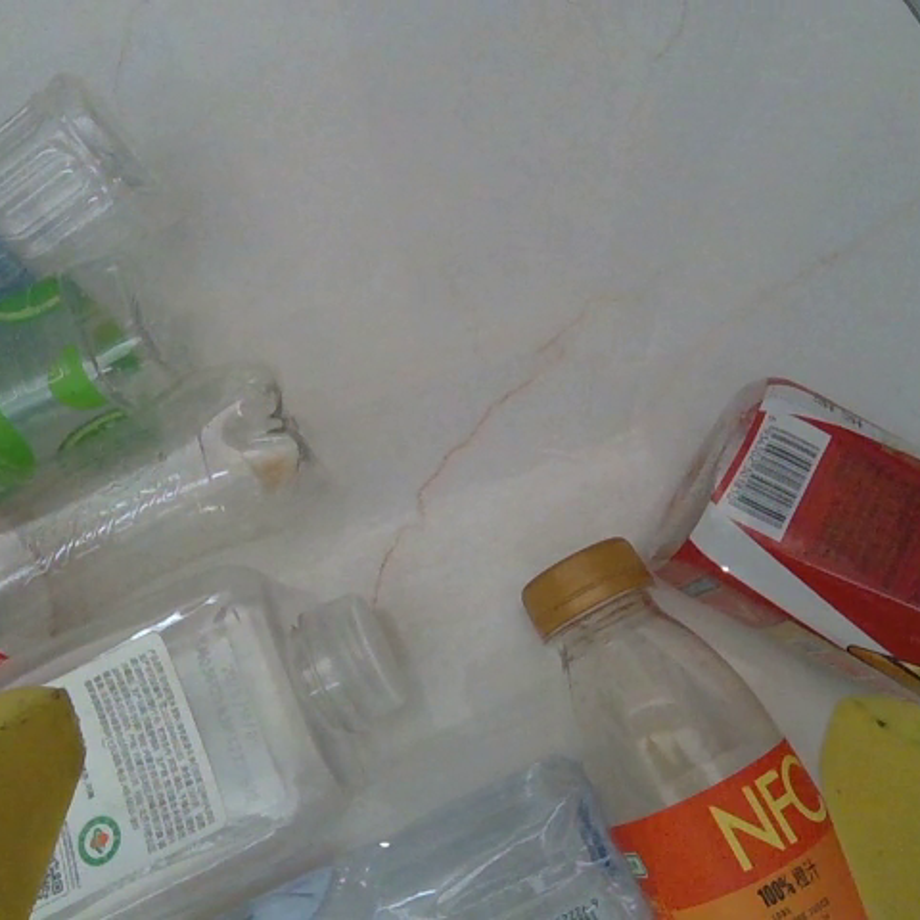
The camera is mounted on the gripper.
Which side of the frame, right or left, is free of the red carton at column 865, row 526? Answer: Left
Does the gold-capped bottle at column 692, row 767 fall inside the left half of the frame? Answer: No
